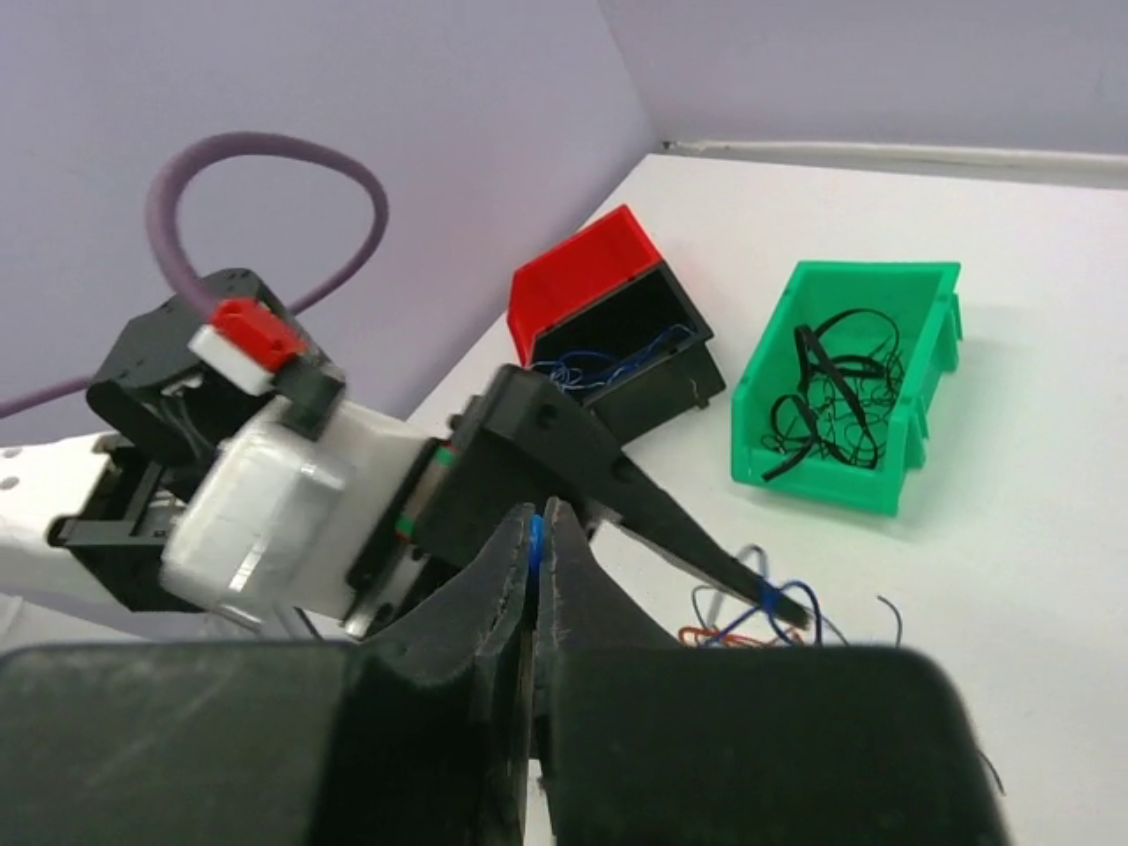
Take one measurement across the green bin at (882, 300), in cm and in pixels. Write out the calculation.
True span ~ 18.2 cm
Edges: (817, 500), (871, 263)
Apparent span = sqrt((871 - 817)**2 + (500 - 263)**2) = 243 px
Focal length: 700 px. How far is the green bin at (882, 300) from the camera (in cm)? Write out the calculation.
Distance from the camera = focal length * true span / apparent span = 700 * 18.2 / 243 = 52.4 cm
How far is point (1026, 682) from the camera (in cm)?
38.4
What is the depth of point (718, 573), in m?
0.222
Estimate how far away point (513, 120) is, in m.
0.785
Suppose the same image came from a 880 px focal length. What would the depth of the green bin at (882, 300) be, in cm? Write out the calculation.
Distance from the camera = focal length * true span / apparent span = 880 * 18.2 / 243 = 65.9 cm
